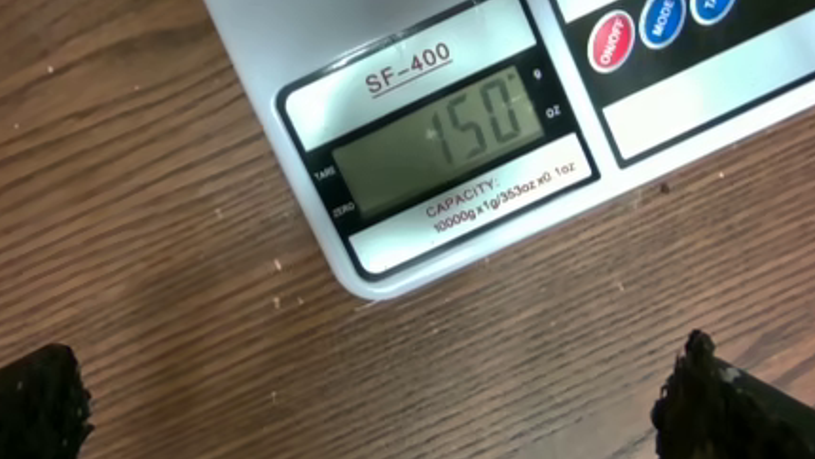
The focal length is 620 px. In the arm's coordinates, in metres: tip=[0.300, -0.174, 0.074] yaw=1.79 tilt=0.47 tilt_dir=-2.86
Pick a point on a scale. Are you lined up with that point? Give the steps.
Scale: at (501, 59)
Where the gripper would land: (392, 297)
Error right in the image: about 0.027 m
Error up in the image: about 0.063 m
Image right, in the arm's axes = (cos(yaw), sin(yaw)) = (cos(1.79), sin(1.79)) = (-0.217, 0.976)
Image up, in the arm's axes = (-sin(yaw), cos(yaw)) = (-0.976, -0.217)
Move = error right * image right + error up * image up = 0.027 * (-0.217, 0.976) + 0.063 * (-0.976, -0.217) = (-0.067, 0.013) m
Target = tip + move = (0.300, -0.174) + (-0.067, 0.013) = (0.233, -0.161) m
Distance to move = sqrt((-0.067)^2 + 0.013^2) = 0.068 m
Lined up (within 0.02 m)? 0.068 >= 0.02, so no
